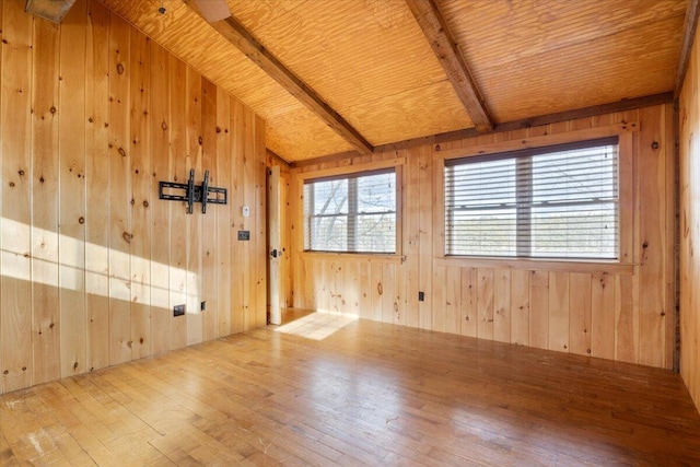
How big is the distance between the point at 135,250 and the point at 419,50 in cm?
313

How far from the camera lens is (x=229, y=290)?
398 cm

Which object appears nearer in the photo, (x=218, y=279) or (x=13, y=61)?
(x=13, y=61)

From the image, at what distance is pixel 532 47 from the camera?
2578 millimetres

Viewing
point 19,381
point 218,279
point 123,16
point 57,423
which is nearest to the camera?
point 57,423

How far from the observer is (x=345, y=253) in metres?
4.92

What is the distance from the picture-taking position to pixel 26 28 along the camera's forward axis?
2564 millimetres

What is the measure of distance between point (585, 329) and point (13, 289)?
4.82 metres

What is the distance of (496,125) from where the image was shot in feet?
11.9

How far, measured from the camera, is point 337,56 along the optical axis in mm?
3008

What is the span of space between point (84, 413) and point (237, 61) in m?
3.21

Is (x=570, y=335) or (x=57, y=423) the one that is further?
(x=570, y=335)

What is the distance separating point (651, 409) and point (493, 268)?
66.4 inches

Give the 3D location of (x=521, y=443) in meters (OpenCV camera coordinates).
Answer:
(0.94, 1.16, 1.85)

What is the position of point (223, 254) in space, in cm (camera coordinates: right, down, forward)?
(-148, 24, 392)

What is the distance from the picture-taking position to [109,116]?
9.89 ft

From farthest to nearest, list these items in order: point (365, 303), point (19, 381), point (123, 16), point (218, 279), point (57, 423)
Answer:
point (365, 303)
point (218, 279)
point (123, 16)
point (19, 381)
point (57, 423)

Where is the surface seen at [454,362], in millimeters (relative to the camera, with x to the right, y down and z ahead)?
(946, 1169, 3039)

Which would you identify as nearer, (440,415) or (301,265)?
(440,415)

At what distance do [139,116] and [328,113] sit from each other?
188 centimetres

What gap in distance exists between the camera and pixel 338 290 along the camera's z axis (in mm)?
4965

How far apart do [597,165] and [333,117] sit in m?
2.70

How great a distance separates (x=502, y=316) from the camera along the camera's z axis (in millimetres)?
3607
